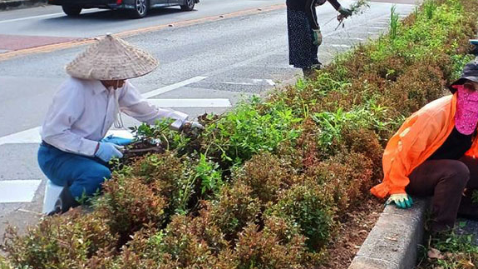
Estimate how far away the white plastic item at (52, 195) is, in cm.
385.5
